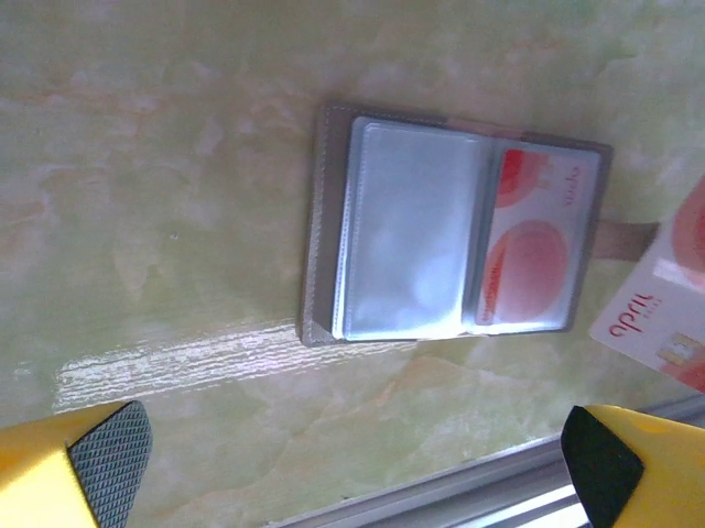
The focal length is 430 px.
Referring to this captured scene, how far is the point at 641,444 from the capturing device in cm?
7.1

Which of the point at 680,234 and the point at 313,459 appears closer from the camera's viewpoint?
the point at 680,234

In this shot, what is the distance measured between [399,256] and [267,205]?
6.1 cm

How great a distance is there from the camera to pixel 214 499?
19.7cm

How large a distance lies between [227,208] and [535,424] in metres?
0.217

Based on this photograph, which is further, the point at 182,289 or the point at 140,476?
the point at 182,289

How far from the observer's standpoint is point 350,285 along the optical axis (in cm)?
18.6

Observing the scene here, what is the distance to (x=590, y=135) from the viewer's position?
8.80 inches

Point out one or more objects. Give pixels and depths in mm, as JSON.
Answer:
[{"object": "open blue-grey rectangular card holder", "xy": [452, 226], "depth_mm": 196}]

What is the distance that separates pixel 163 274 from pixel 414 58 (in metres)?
0.136

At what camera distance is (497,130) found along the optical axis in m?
0.202

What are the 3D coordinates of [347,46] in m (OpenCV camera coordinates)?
(-0.002, -0.087, 0.172)

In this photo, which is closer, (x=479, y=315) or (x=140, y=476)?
(x=140, y=476)

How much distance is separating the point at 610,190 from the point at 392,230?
137 millimetres

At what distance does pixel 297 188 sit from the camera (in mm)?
177

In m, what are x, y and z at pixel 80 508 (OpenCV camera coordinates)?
(-0.046, 0.041, 0.072)

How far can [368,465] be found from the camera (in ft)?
0.728

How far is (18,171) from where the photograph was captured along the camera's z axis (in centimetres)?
14.4
